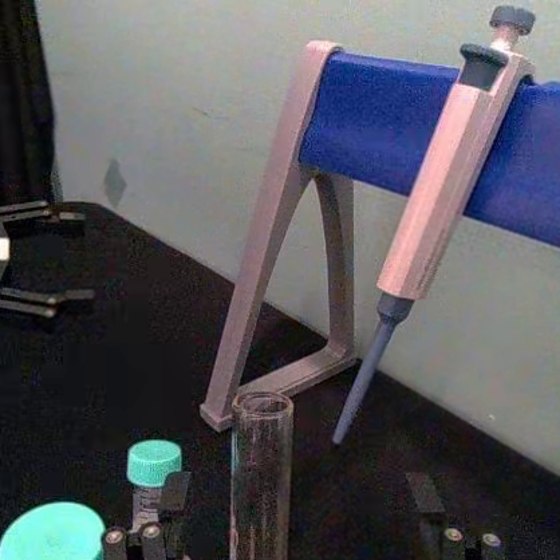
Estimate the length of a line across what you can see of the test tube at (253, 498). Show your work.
True size ~ 1.8 cm
Edges: (231, 497), (290, 500)
Size in the image = sqrt((290 - 231)**2 + (500 - 497)**2) = 59 px
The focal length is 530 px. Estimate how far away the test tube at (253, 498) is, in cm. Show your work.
Depth = focal length * true size / size in the image = 530 * 1.8 / 59 = 16.2 cm
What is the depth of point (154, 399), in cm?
43.8
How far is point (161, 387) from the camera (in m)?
0.454
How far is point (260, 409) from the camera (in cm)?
15.4
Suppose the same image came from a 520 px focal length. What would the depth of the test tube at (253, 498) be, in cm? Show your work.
Depth = focal length * true size / size in the image = 520 * 1.8 / 59 = 15.9 cm
